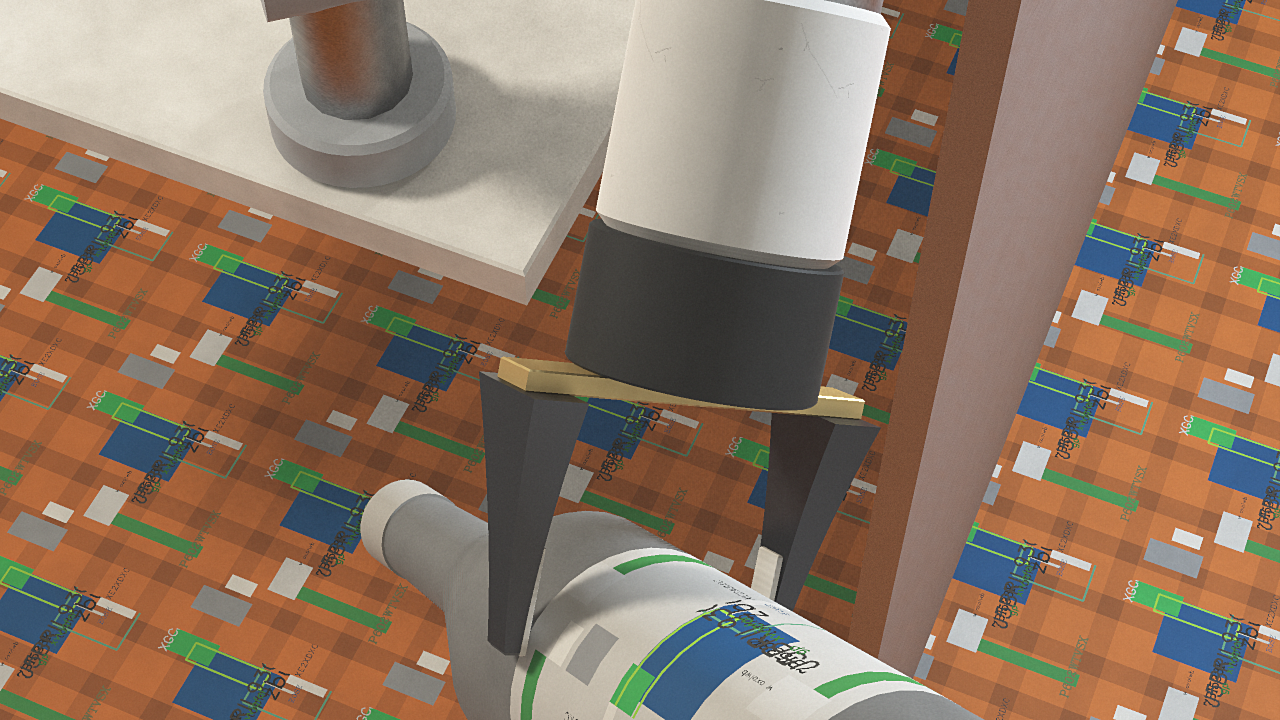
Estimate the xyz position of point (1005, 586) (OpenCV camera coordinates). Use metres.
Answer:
(0.312, 0.193, 1.779)

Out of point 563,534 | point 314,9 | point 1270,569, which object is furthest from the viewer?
point 1270,569

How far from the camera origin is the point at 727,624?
1.698 feet

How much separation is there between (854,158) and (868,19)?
3.6 cm

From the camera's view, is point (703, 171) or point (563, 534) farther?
point (563, 534)

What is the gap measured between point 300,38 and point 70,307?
93.7 cm

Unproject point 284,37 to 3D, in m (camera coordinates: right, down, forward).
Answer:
(-0.204, -0.185, 1.200)

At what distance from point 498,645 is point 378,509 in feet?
0.483

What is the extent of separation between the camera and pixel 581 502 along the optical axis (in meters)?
1.825

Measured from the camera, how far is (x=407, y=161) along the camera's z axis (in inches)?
44.39

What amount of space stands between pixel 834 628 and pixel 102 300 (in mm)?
747

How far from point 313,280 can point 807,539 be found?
1.421 m

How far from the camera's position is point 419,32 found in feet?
3.789

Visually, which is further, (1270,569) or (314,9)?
(1270,569)

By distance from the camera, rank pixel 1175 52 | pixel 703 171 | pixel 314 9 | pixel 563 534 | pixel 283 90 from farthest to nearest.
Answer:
1. pixel 1175 52
2. pixel 283 90
3. pixel 314 9
4. pixel 563 534
5. pixel 703 171

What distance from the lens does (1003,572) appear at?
1.787m

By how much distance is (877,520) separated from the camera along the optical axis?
113.5 cm

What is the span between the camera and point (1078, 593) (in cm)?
177.6

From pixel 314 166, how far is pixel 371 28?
9.5 centimetres

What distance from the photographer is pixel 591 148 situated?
115.4 centimetres

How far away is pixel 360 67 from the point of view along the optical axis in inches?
42.76

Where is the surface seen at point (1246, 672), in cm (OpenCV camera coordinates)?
(50.4, 26.0, 173.5)

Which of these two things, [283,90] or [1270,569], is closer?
[283,90]
